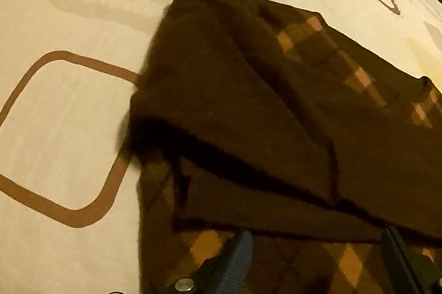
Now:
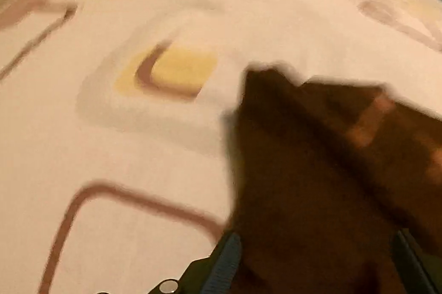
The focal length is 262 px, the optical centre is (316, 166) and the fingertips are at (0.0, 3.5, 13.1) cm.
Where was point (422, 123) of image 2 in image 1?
[349, 47]
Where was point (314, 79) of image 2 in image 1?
out of view
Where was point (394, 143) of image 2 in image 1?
[316, 52]
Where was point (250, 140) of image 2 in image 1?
[182, 27]
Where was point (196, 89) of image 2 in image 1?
out of view
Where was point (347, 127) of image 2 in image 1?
[274, 32]
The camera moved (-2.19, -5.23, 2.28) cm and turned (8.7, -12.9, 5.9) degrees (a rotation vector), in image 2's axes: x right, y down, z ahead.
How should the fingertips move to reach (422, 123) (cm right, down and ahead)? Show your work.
Same point in image 1: (349, 47)
Lens distortion: too large to triangulate
Depth by eye ~ 24.5 cm
Right of the camera ~ 10.7 cm
Down from the camera ~ -4.4 cm
From the fingertips = (right, down, depth) - fingertips = (10.7, -4.4, 24.5) - (0.0, 3.5, 13.1) = (10.7, -7.9, 11.4) cm
Between the fingers? no
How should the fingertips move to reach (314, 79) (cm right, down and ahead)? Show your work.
Same point in image 1: out of view, so can't triangulate
Depth by eye ~ 23.4 cm
Right of the camera ~ -0.2 cm
Down from the camera ~ -8.1 cm
From the fingertips = (right, down, depth) - fingertips = (-0.2, -8.1, 23.4) - (0.0, 3.5, 13.1) = (-0.2, -11.6, 10.3) cm
Between the fingers? no
